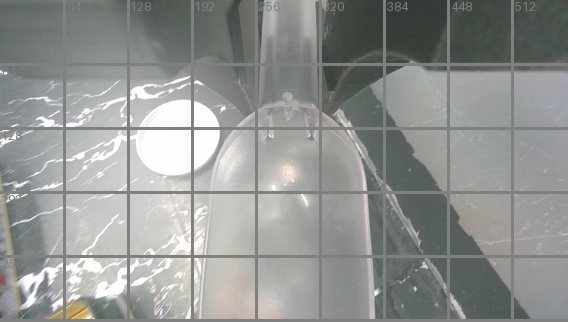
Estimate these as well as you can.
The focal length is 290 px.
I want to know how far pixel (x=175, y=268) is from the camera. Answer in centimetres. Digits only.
26.5
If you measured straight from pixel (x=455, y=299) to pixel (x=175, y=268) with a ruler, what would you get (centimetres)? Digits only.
25.9
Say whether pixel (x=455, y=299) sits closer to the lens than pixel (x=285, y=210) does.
No.
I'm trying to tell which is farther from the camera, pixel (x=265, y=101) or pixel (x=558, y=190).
pixel (x=558, y=190)
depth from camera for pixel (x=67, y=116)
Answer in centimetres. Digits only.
31.7
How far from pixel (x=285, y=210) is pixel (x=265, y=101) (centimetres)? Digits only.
4.3
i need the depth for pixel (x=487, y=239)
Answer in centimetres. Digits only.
28.7
